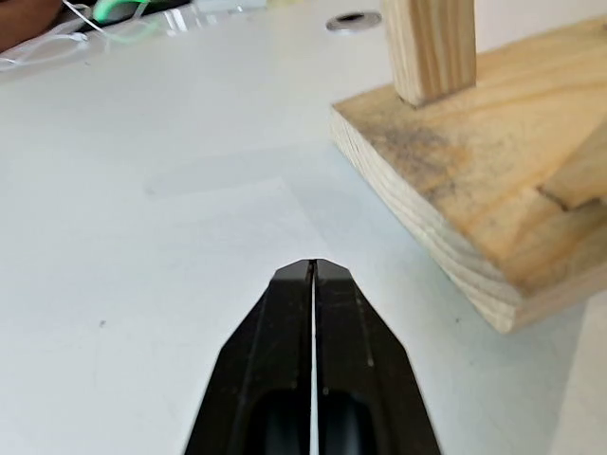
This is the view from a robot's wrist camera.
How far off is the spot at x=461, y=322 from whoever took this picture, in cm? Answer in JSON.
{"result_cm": 10.0}

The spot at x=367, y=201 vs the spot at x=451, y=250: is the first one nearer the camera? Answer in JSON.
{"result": false}

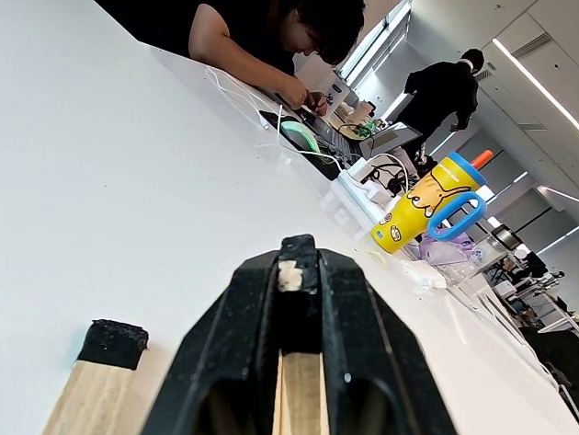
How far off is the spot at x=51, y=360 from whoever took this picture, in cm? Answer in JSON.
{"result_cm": 11.6}

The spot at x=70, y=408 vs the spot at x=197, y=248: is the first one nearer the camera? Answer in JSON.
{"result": true}

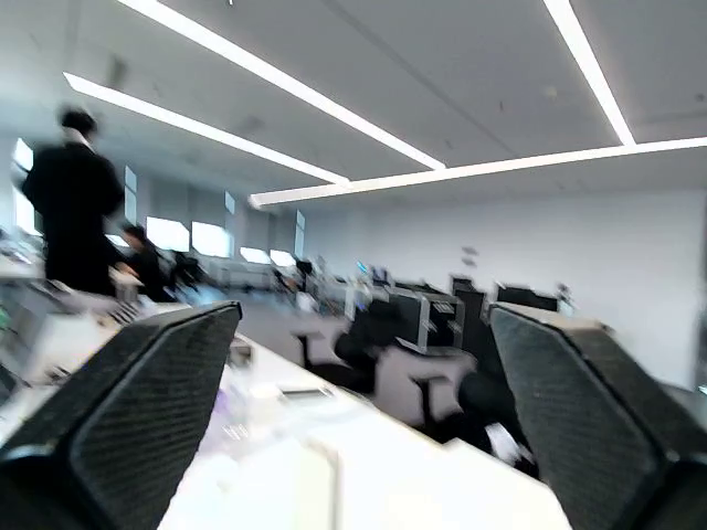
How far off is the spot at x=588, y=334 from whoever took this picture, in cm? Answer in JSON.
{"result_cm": 6.6}

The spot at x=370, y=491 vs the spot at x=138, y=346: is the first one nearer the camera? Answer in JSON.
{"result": false}

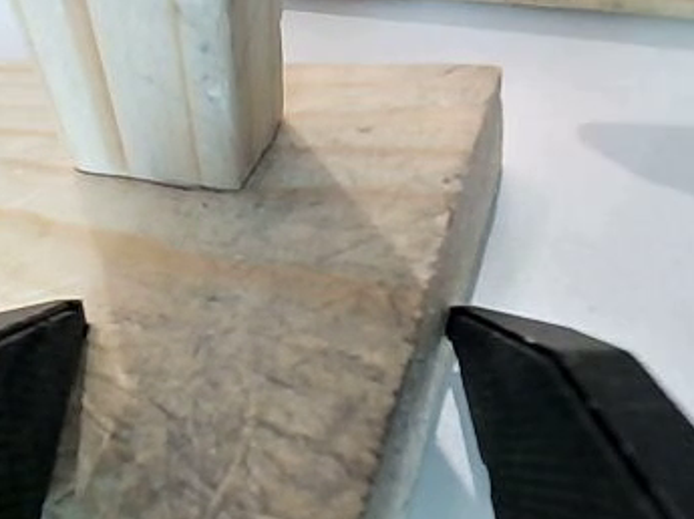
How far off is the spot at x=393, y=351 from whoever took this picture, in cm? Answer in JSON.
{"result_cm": 8.6}

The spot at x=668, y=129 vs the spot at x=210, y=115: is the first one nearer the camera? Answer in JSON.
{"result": false}

